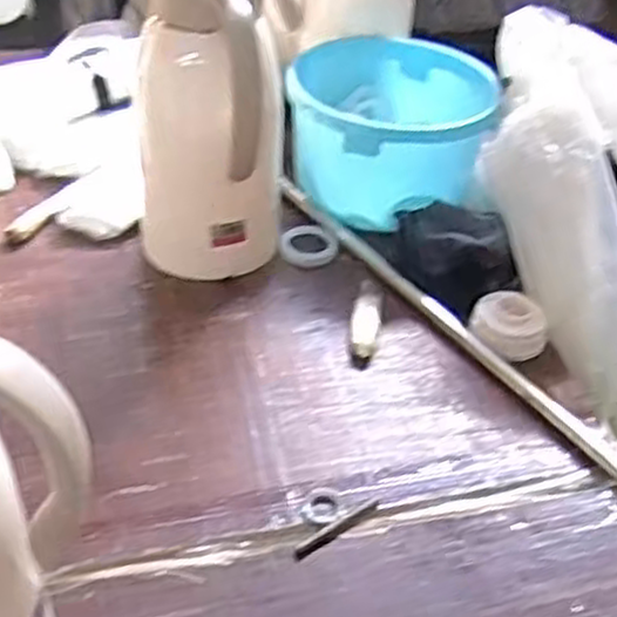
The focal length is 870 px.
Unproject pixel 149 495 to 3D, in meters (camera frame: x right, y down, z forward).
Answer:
(-0.113, 0.133, 0.623)

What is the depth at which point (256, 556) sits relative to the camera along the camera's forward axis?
23.27 inches

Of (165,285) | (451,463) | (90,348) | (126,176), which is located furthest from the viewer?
(126,176)

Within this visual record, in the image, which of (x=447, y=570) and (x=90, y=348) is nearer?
(x=447, y=570)

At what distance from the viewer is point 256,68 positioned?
0.672 metres

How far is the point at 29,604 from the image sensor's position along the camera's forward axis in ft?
1.597

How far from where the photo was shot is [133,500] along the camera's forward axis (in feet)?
2.031

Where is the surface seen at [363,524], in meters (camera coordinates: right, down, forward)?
(0.039, 0.154, 0.615)

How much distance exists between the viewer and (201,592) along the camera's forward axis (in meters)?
0.569

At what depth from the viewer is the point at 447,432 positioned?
0.685m

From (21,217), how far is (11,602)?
0.477 metres

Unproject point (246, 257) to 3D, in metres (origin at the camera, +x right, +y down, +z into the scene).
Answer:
(-0.057, -0.048, 0.819)

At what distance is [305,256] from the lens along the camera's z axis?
0.858 meters

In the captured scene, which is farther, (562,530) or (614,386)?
(614,386)

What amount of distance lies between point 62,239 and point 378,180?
12.29 inches

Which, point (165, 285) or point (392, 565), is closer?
point (392, 565)

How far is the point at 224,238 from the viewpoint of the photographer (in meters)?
0.801

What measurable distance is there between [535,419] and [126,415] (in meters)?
0.326

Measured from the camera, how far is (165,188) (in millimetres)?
798

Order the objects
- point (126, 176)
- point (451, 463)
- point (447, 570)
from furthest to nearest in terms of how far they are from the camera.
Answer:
point (126, 176) → point (451, 463) → point (447, 570)

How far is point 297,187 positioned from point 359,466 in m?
0.367

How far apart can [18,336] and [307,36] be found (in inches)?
19.62

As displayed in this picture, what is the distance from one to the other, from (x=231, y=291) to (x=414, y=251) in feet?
0.575
